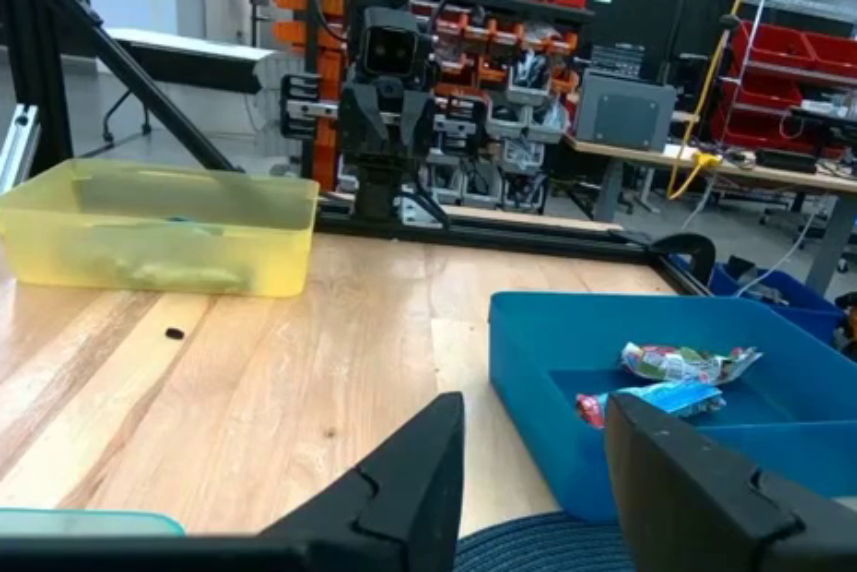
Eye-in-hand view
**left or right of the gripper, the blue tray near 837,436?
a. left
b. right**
b. right

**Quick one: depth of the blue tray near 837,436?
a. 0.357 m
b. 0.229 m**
a. 0.357 m

